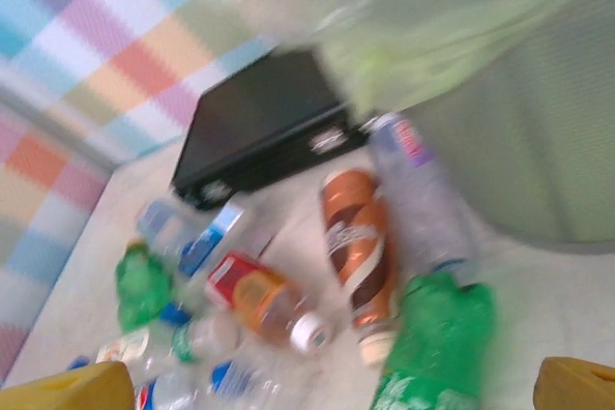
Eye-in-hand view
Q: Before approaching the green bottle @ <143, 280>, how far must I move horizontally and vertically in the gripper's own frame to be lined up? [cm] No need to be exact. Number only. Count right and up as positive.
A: (-22, -19)
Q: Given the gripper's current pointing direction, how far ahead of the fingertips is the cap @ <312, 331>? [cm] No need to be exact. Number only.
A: 18
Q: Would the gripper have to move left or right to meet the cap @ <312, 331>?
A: left
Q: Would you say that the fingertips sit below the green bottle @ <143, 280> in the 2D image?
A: yes
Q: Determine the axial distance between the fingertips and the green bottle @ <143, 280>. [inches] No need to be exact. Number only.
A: 13
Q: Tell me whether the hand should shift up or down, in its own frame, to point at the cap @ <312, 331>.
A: down
